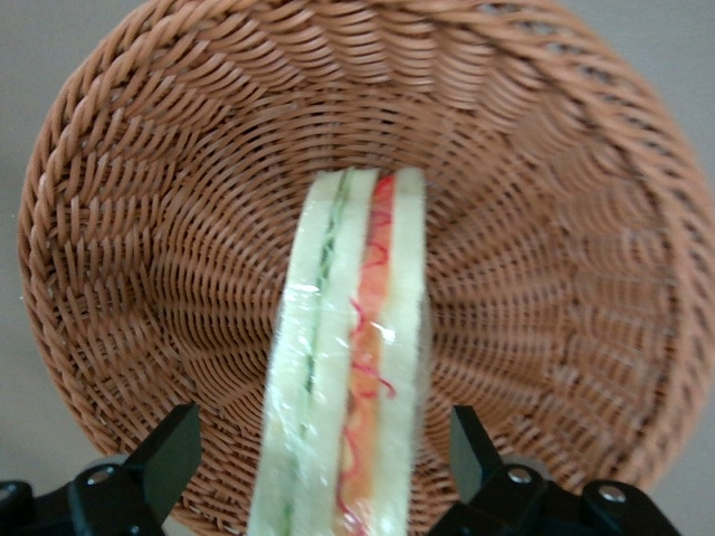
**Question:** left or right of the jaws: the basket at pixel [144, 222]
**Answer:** From what I can see, left.

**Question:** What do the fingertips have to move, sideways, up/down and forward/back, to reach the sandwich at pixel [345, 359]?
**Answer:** 0.7 cm to the right, 3.0 cm up and 2.3 cm back to get there.

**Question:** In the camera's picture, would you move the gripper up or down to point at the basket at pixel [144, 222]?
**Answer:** Looks like up.

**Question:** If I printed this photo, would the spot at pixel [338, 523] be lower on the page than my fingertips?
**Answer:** Yes.

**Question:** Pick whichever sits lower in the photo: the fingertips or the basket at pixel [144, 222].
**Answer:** The fingertips are lower in the photo.

